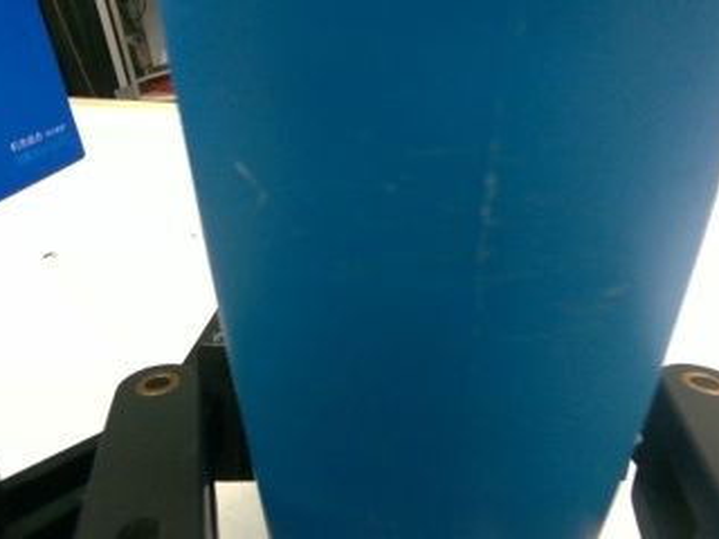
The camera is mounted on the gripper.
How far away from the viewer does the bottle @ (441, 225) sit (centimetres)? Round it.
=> Somewhere near 4 cm.
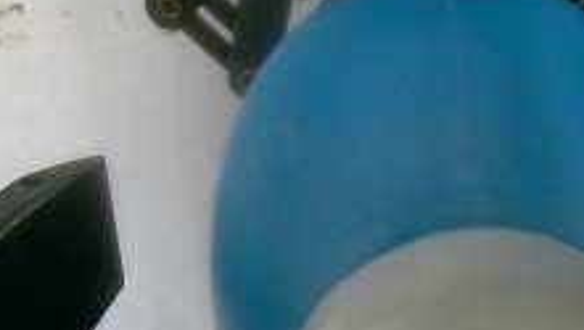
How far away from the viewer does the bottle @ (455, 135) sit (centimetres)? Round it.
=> Somewhere near 8 cm.
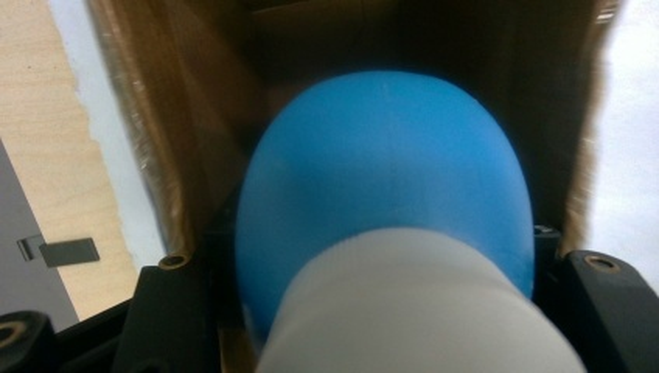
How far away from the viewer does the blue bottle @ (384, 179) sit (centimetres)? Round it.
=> Somewhere near 7 cm.
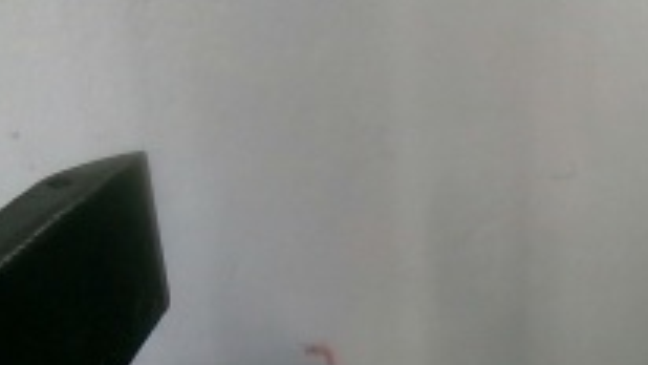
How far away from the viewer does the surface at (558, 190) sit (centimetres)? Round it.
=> Somewhere near 20 cm.
